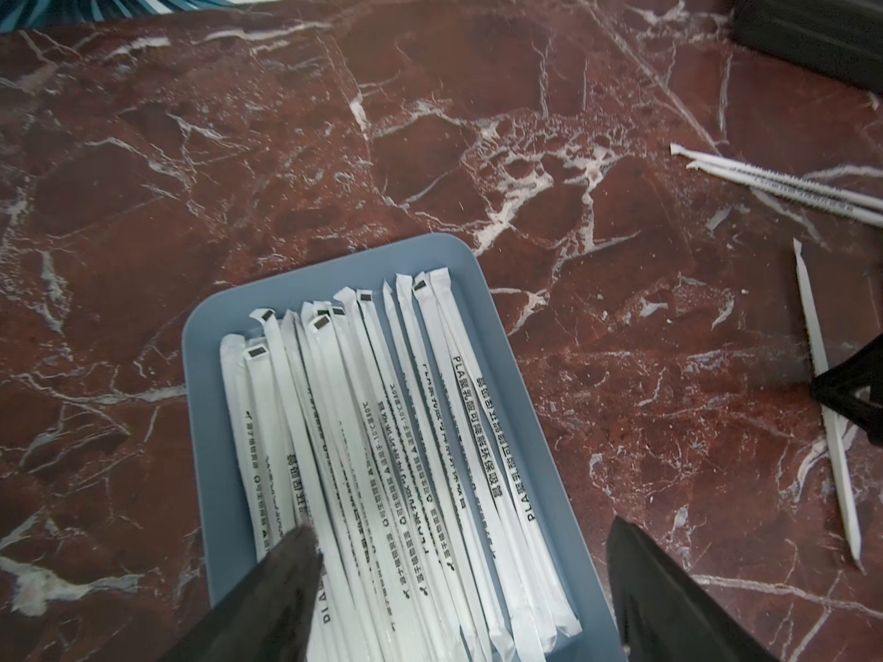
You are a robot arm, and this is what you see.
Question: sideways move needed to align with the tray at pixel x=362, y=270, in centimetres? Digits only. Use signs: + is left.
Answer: 6.9

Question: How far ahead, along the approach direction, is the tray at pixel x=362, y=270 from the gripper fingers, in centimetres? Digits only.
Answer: 18.3

